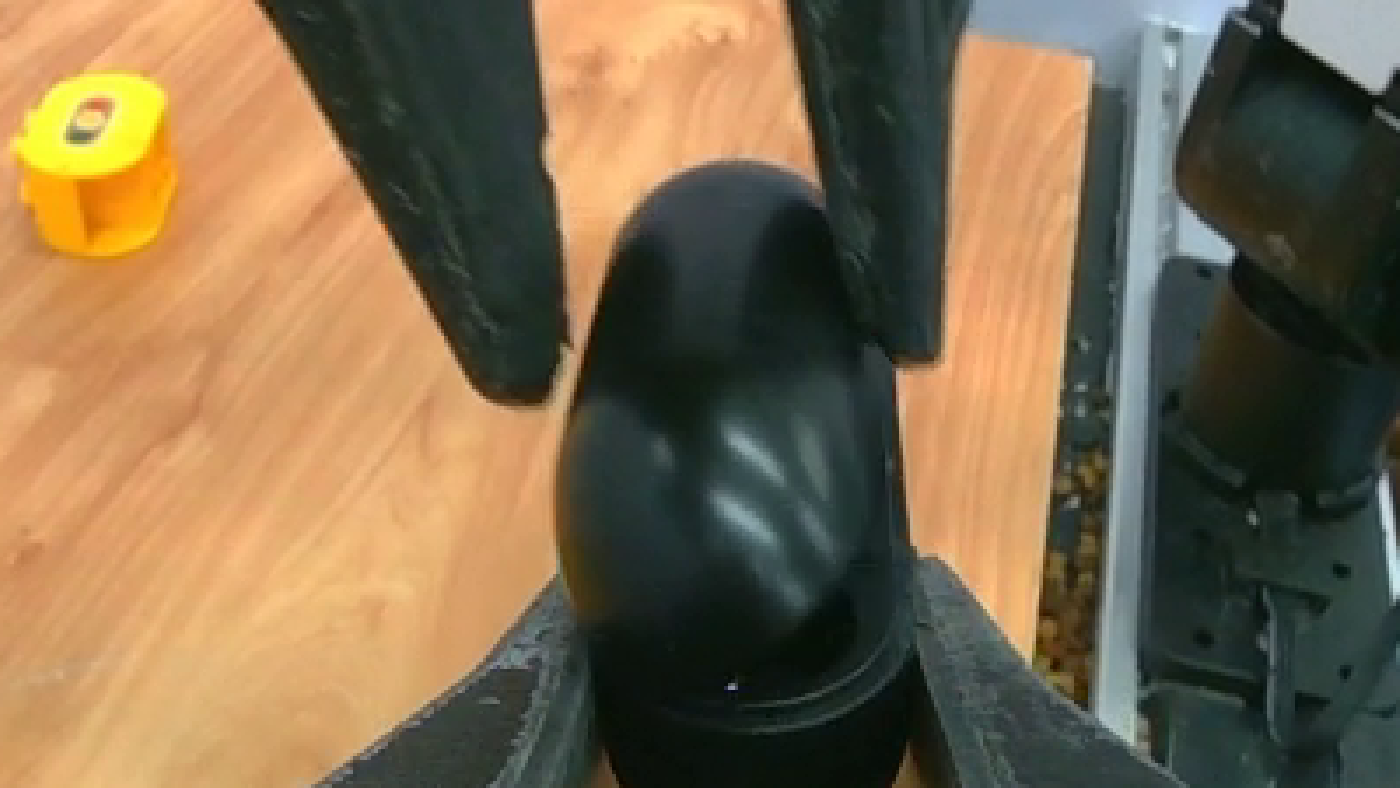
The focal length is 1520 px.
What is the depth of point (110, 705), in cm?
35.7
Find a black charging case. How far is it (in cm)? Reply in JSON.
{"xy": [733, 537], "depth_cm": 11.2}
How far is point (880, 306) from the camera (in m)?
0.13
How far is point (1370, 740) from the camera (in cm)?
39.5
